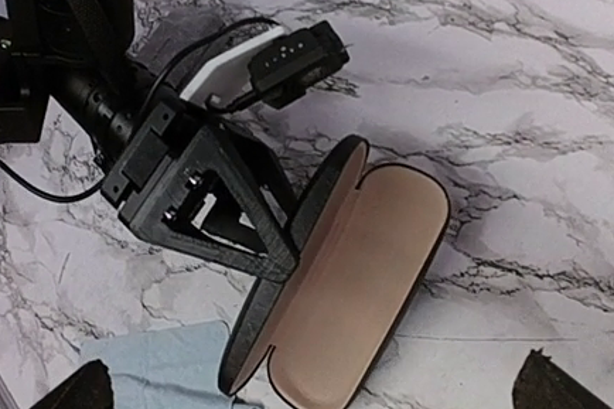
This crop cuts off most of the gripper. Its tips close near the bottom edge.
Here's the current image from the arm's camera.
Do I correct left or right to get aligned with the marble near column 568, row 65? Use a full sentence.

Relative to my fingers, the marble near column 568, row 65 is on my right.

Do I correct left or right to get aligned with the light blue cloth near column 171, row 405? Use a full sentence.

Relative to my fingers, the light blue cloth near column 171, row 405 is on my left.

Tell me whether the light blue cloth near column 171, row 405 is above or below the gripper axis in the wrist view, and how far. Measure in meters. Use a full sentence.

On the wrist cam picture, the light blue cloth near column 171, row 405 is away from where the fingers aim, vertically, by 0.198 metres down.

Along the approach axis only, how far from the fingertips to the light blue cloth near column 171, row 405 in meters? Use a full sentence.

Only counting the approach direction, the light blue cloth near column 171, row 405 is forward of the fingertip plane by 0.126 metres.

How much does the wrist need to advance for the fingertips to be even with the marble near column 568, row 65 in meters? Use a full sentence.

Along where the gripper points, the separation between its tips and the marble near column 568, row 65 is 0.273 metres.

